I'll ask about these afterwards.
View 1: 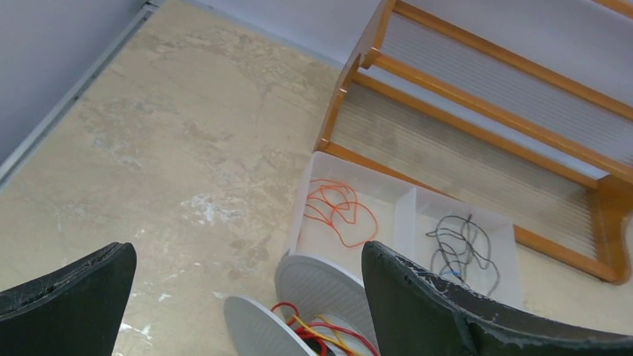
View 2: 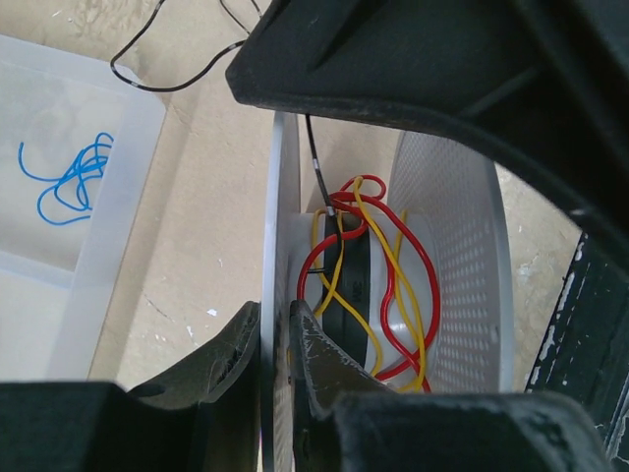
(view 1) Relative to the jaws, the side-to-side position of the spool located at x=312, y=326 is 45 mm right.
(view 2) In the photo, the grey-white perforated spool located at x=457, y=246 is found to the right of the gripper.
